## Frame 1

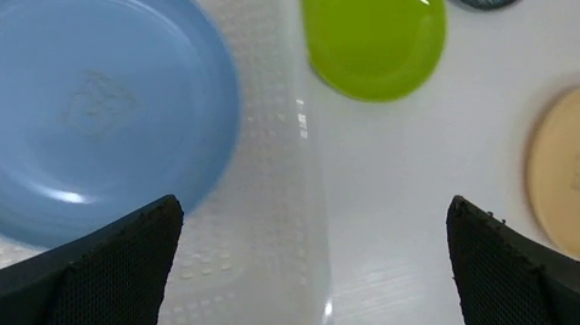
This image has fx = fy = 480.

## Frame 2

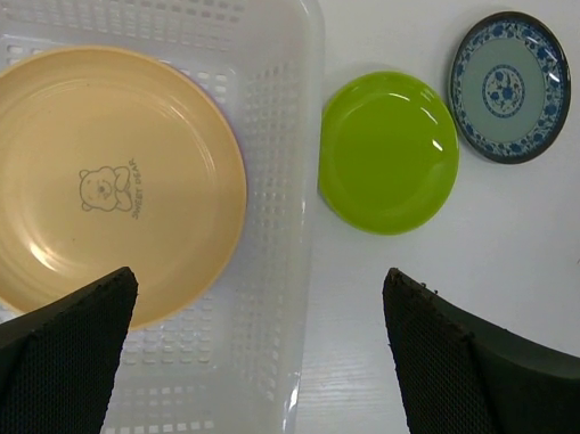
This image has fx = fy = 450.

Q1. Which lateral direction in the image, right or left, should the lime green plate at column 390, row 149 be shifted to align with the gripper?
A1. left

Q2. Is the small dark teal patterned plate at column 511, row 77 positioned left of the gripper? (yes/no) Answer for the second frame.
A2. no

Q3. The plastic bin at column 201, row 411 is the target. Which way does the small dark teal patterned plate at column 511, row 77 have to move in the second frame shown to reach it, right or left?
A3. left

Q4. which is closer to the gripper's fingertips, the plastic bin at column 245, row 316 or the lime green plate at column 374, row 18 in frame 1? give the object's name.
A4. the plastic bin

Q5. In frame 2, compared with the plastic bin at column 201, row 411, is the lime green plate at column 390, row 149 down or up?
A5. up

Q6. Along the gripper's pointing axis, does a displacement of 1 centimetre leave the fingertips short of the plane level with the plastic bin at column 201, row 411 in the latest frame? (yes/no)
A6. yes

